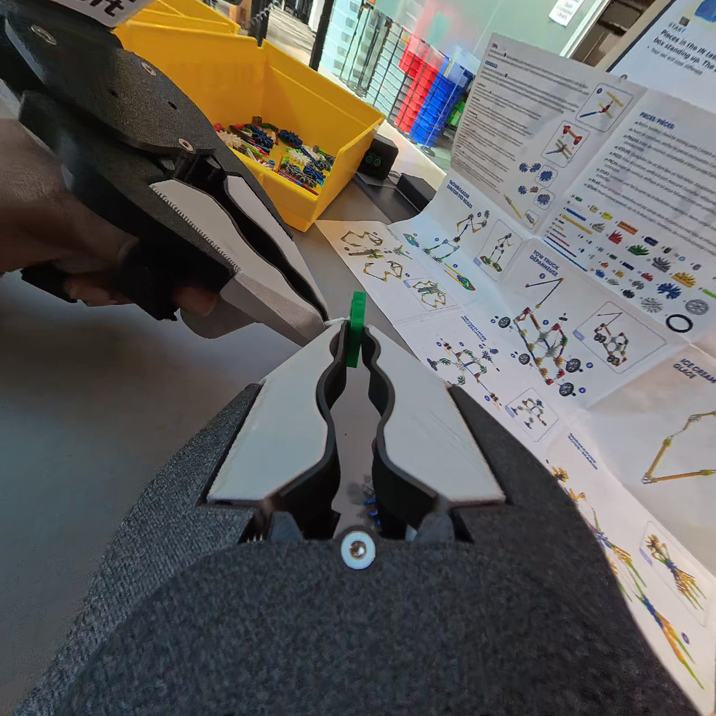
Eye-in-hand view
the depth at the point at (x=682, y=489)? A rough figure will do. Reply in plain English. In camera coordinates, the point at (x=682, y=489) has a depth of 0.30m.
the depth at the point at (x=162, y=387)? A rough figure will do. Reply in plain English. In camera coordinates, the point at (x=162, y=387) has a depth of 0.19m.
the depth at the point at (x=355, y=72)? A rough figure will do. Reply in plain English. In camera coordinates, the point at (x=355, y=72) has a depth of 4.60m.
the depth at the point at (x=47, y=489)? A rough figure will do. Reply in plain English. In camera coordinates, the point at (x=47, y=489) has a depth of 0.14m.
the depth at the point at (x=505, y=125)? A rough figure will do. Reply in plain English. In camera coordinates, the point at (x=505, y=125) has a depth of 0.36m.
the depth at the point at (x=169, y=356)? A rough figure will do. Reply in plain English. In camera coordinates, the point at (x=169, y=356) has a depth of 0.20m.
